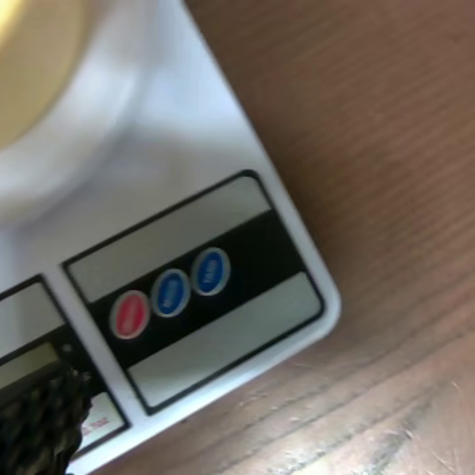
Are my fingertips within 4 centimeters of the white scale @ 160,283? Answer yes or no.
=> no
